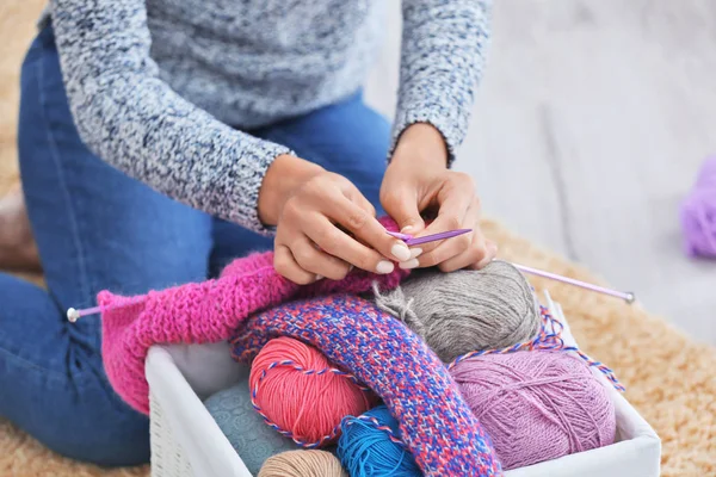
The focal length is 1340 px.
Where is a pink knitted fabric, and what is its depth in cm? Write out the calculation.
Position in the image: (203, 315)
Opposite edges: (103, 348), (394, 229)
Size in the image = sqrt((394 - 103)^2 + (348 - 229)^2) = 314 px
True size: about 23.7 cm
Distance from the camera = focal length * true size / size in the image = 1340 * 23.7 / 314 = 101.1 cm
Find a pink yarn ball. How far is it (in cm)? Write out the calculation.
Position in the image: (537, 404)
Opposite edges: (455, 379), (615, 428)
Size in the image = sqrt((615 - 455)^2 + (428 - 379)^2) = 167 px
True size: about 11.4 cm
Distance from the camera = focal length * true size / size in the image = 1340 * 11.4 / 167 = 91.5 cm
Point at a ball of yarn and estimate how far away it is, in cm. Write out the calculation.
Position in the image: (465, 309)
Opposite edges: (376, 303), (538, 311)
Size in the image = sqrt((538 - 376)^2 + (311 - 303)^2) = 162 px
True size: about 11.9 cm
Distance from the camera = focal length * true size / size in the image = 1340 * 11.9 / 162 = 98.4 cm
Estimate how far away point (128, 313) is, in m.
1.054
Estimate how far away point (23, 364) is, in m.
1.262
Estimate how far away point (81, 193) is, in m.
1.315
